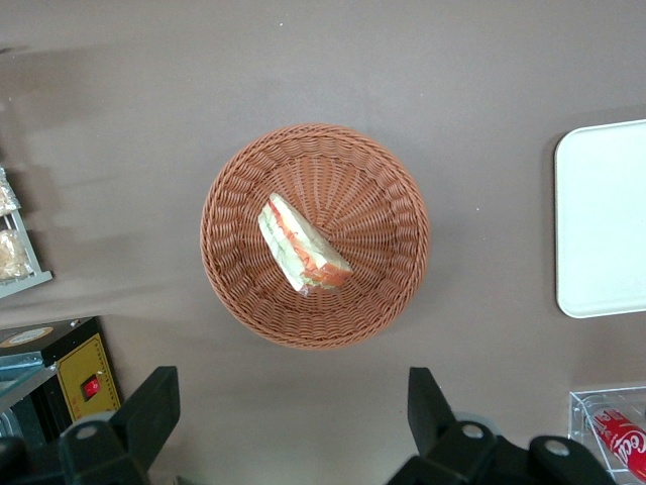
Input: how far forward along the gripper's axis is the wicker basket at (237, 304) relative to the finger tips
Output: 35.2 centimetres
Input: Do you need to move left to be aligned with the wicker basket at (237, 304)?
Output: yes
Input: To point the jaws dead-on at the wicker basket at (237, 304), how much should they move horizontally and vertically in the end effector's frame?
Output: 10.4 centimetres to the left; 8.3 centimetres down
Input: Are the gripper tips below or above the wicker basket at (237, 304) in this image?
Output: below
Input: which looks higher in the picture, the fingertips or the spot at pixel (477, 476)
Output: the fingertips
